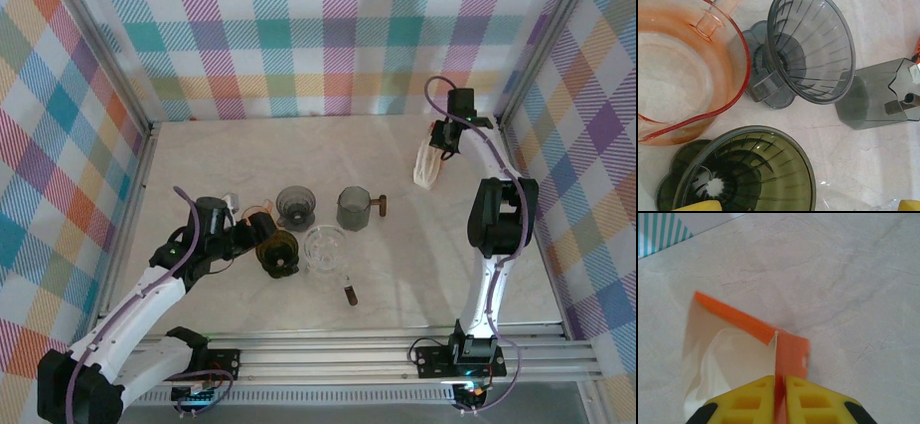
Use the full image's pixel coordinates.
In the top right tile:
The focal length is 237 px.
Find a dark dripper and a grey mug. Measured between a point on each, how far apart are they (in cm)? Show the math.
Dark dripper: at (748, 183), depth ≈ 21.7 cm
Grey mug: at (883, 93), depth ≈ 28.1 cm
Offset in the image plane ≈ 17.1 cm
Depth offset = 28.1 − 21.7 = 6.4 cm
Total distance = √(offset in the image plane² + depth offset²) = √(17.1² + 6.4²) = 18.3 cm
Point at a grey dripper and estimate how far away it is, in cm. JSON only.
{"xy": [811, 39], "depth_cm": 25.1}
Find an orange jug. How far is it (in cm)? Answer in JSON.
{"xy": [673, 69], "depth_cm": 20.4}
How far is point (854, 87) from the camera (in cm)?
31.5
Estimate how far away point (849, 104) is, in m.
0.324
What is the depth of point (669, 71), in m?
0.201
